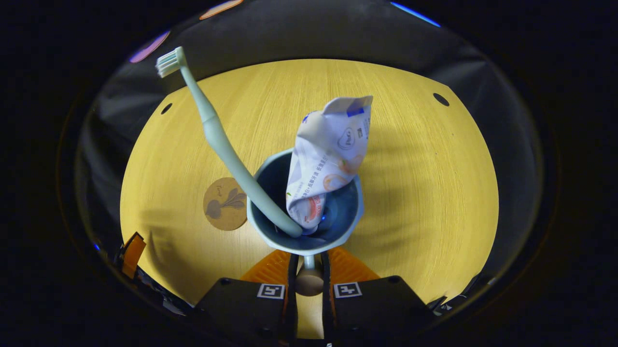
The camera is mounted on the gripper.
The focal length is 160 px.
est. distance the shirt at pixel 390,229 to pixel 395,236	No shirt in view
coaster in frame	Yes
